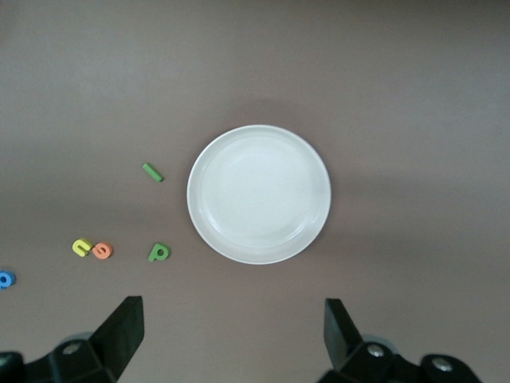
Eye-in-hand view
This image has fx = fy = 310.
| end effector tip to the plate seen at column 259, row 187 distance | 290 millimeters |
